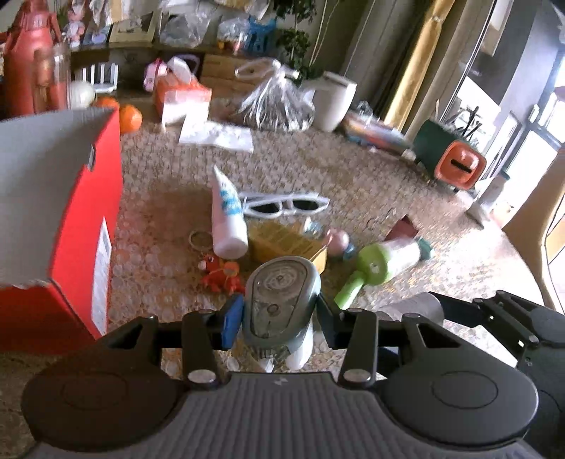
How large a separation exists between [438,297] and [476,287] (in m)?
0.277

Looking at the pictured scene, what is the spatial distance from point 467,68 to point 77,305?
1.901 metres

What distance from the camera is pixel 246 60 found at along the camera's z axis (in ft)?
4.320

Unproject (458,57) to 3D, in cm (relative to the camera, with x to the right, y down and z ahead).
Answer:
(109.9, -109.7, 106.4)

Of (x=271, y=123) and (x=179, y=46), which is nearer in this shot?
(x=271, y=123)

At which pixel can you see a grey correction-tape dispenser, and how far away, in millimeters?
(281, 300), 135 millimeters

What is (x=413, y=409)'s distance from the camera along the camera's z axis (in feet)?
0.146

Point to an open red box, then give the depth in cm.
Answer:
[81,219], 13.1 cm

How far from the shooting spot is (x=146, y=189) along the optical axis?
0.293 m

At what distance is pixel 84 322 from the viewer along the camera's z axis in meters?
0.115

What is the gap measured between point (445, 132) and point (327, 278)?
54.7cm

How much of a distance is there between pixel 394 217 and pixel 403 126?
4.726 ft

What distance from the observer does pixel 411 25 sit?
109.1 cm

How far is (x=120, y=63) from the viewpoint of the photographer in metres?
1.252

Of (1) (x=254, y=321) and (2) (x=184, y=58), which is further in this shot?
(2) (x=184, y=58)

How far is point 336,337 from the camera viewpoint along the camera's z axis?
0.096 m

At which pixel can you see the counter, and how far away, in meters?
[353, 170], 0.493 meters

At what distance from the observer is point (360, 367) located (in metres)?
0.062

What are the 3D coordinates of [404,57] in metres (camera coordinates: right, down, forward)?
(0.759, -1.080, 1.204)

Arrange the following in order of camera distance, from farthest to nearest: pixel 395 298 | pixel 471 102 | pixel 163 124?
pixel 471 102
pixel 163 124
pixel 395 298
